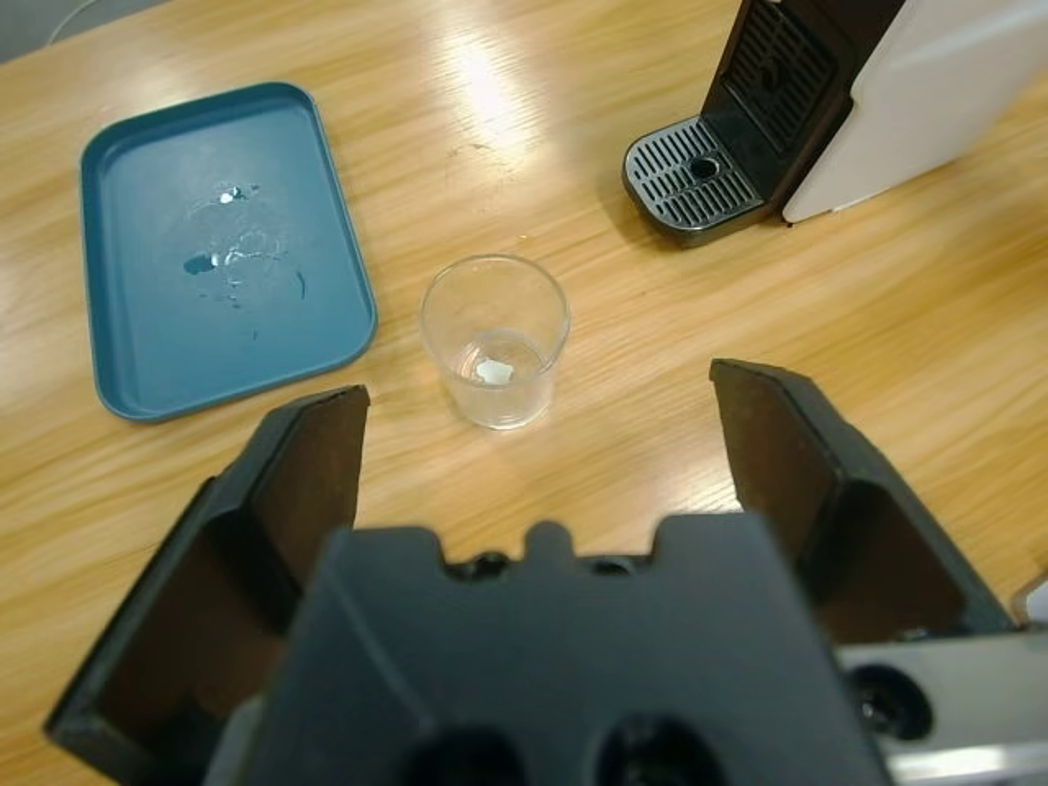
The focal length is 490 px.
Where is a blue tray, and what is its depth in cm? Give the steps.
Position in the image: (205, 248)
Edges: (88, 287), (346, 209)
Size in the image = sqrt((346 - 88)^2 + (287 - 209)^2) = 270 px
Actual size: about 17.2 cm
Depth = focal length * actual size / size in the image = 490 * 17.2 / 270 = 31.2 cm
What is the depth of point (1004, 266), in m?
0.346
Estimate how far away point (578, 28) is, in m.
0.397
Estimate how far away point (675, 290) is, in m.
0.332
